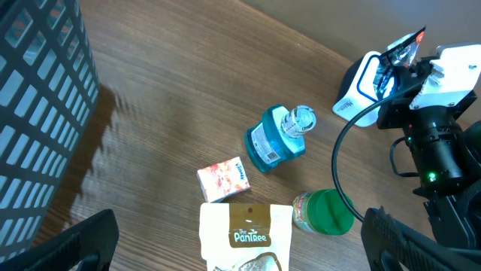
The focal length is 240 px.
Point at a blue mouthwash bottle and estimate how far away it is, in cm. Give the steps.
Position in the image: (274, 138)
Edge pixels: (269, 108), (293, 159)
Size in the image = sqrt((293 - 269)^2 + (159 - 108)^2) = 56 px
Actual size: about 7.3 cm
Depth = focal length * actual size / size in the image = 240 * 7.3 / 56 = 31.3 cm
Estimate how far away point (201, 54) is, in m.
0.471
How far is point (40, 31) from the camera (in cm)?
18.7
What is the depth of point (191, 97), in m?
0.439
